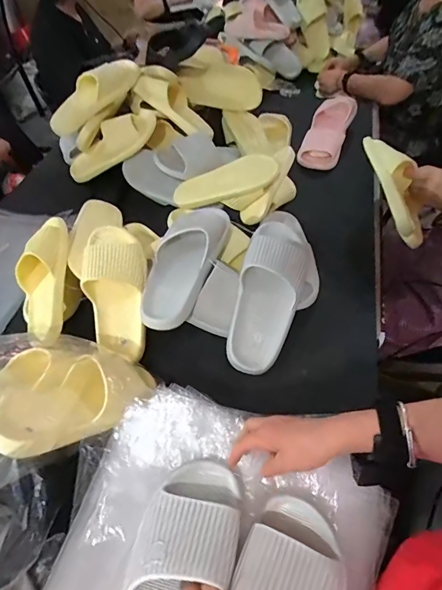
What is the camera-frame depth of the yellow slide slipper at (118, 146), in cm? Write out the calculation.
Edges: (69, 167), (156, 117)
Physical span across the line of sight ≈ 25.4 cm
Apparent span = √((156 - 69)² + (167 - 117)²) = 100 px
Focal length ≈ 390 px
Distance = focal length · physical span / apparent span = 390 · 25.4 / 100 = 99.1 cm
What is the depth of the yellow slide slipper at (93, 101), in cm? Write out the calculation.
Edges: (50, 125), (136, 64)
Physical span across the line of sight ≈ 26.7 cm
Apparent span = √((136 - 50)² + (125 - 64)²) = 105 px
Distance = focal length · physical span / apparent span = 390 · 26.7 / 105 = 99.2 cm
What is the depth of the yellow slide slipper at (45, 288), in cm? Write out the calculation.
Edges: (49, 218), (40, 342)
Physical span across the line of sight ≈ 22.2 cm
Apparent span = √((49 - 40)² + (342 - 218)²) = 124 px
Distance = focal length · physical span / apparent span = 390 · 22.2 / 124 = 69.8 cm
